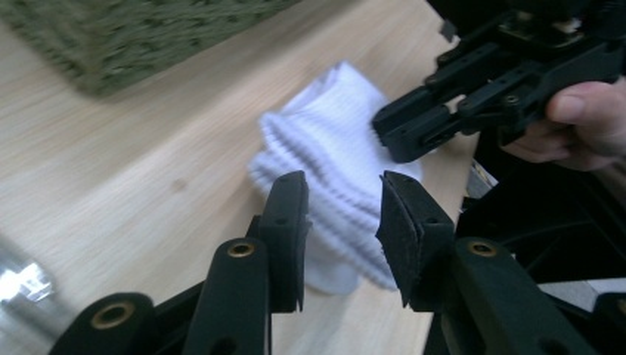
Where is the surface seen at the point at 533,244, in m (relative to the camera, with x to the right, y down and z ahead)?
(0.285, 0.087, 0.411)

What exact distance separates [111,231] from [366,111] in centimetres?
15.7

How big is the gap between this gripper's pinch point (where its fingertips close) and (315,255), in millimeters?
44

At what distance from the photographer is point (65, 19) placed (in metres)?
0.107

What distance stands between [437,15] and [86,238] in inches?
16.99

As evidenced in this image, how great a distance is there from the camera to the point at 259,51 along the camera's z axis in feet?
0.653

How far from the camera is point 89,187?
0.395 feet

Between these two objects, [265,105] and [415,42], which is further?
[415,42]

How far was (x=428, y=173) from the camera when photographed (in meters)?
0.244

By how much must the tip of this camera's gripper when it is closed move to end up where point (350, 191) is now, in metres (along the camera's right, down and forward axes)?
(0.009, -0.001, 0.045)

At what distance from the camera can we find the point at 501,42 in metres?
0.204

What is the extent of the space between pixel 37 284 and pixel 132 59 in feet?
0.292

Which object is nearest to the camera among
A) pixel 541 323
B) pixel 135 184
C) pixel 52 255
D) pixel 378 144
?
pixel 541 323

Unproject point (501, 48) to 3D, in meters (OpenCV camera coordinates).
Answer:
(0.120, -0.083, 0.204)

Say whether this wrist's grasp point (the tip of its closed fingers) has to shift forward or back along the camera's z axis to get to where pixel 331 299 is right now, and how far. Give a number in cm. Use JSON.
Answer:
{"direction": "forward", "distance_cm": 4.2}

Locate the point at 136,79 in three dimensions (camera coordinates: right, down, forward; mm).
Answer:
(-80, -44, 144)

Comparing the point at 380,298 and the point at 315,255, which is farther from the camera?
the point at 380,298

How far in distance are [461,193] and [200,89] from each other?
21.0 centimetres

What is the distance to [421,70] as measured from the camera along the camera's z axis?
311 millimetres

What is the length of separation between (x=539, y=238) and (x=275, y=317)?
39.5 cm

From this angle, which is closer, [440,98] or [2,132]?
[2,132]

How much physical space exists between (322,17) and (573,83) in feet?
0.570

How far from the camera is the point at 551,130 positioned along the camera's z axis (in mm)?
193

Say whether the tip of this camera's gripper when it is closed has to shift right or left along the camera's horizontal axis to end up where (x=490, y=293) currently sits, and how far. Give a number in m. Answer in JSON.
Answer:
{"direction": "right", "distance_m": 0.022}

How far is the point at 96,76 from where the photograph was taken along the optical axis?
0.122 metres

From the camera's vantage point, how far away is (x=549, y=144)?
19.9 cm

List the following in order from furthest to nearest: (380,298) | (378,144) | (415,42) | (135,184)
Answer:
(415,42) > (378,144) > (380,298) > (135,184)
